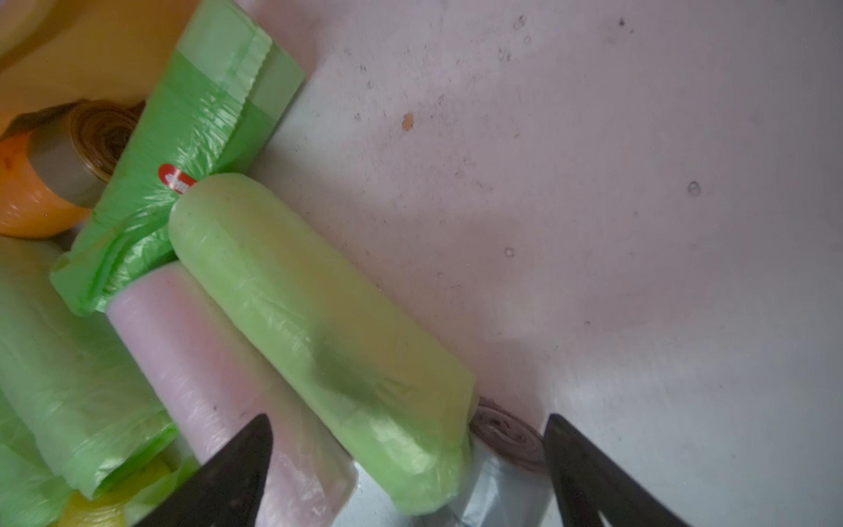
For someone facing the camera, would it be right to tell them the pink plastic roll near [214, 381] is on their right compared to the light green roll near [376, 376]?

yes

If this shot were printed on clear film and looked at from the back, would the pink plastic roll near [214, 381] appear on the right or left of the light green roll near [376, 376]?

right

